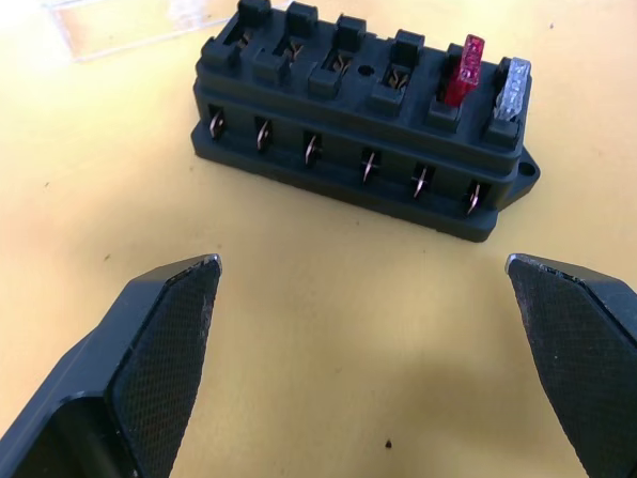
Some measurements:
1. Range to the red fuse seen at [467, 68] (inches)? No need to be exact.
4 in
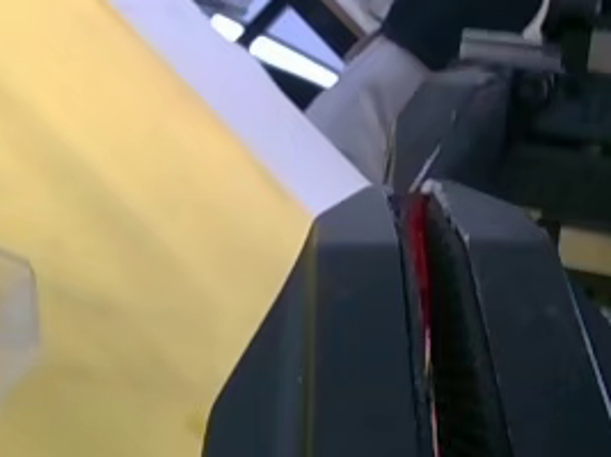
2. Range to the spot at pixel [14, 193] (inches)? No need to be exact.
13 in
